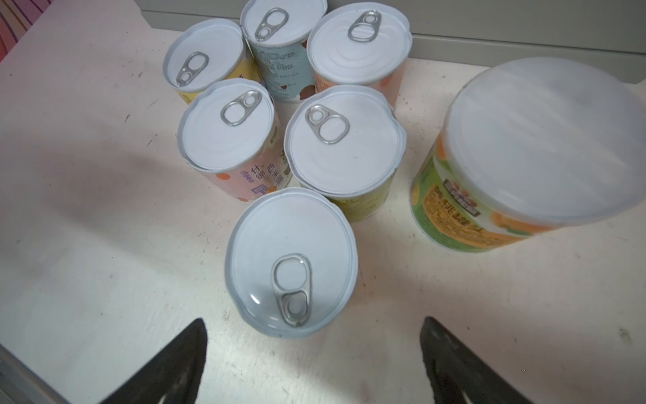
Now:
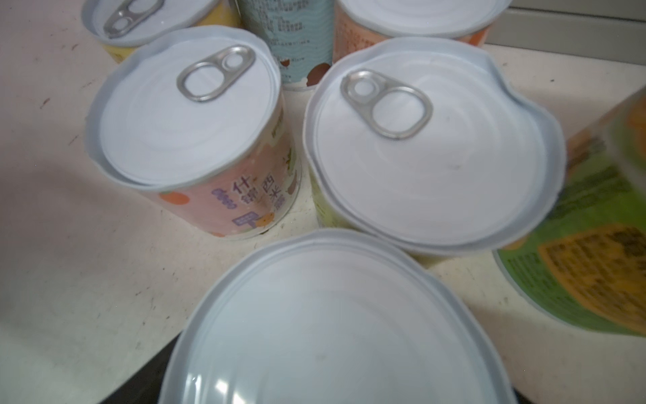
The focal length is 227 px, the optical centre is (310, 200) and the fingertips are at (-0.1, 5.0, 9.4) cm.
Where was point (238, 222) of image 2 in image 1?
[255, 190]
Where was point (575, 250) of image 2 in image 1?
[430, 200]
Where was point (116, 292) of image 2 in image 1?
[186, 234]
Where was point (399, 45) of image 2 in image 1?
[339, 89]
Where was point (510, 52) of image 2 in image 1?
[449, 66]
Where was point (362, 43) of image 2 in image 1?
[322, 84]
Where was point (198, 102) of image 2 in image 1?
[232, 126]
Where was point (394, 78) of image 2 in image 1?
[332, 109]
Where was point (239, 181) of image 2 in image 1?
[254, 167]
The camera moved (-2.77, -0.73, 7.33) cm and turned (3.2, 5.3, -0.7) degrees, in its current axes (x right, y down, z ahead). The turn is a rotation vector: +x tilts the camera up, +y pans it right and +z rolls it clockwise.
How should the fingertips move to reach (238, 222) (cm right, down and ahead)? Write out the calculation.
In image 1: (255, 190)
Lens distortion: small, but non-square pixels can throw off triangulation
Depth by eye ≈ 10.6 cm
Right of the camera = (x - centre x) × depth / focal length = (238 - 310) × 10.6 / 227 = -3.4 cm
Down from the camera = (y - centre y) × depth / focal length = (222 - 200) × 10.6 / 227 = 1.0 cm
Offset = (right, down, depth) - fingertips = (-3.4, 1.0, 10.6) - (-0.1, 5.0, 9.4) = (-3.3, -4.0, 1.2) cm
Would the fingertips close on that exact spot? no
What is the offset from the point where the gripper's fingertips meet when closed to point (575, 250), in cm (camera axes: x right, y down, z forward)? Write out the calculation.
In image 1: (430, 200)
Lens distortion: small
Without the rotation = (430, 200) rotated by (-3.2, -5.3, 0.7) degrees = (404, 214)
Parallax in x = 404 - 575 = -171 px
Pixels from centre = 404 - 310 = 94 px
Depth = (focal length × move right - pixels from centre × move ahead) / parallax = (227 × (-2.77) - 94 × 7.33) / (-171) = (-628.79 - 689.02) / (-171) = -1317.81 / (-171) = 7.7 cm
Right of the camera = (x - centre x) × depth / focal length = (575 - 310) × 7.7 / 227 = 9.0 cm
Down from the camera = (y - centre y) × depth / focal length = (250 - 200) × 7.7 / 227 = 1.7 cm
Offset = (right, down, depth) - fingertips = (9.0, 1.7, 7.7) - (-0.1, 5.0, 9.4) = (9.1, -3.3, -1.7) cm
Would the fingertips close on that exact spot? no
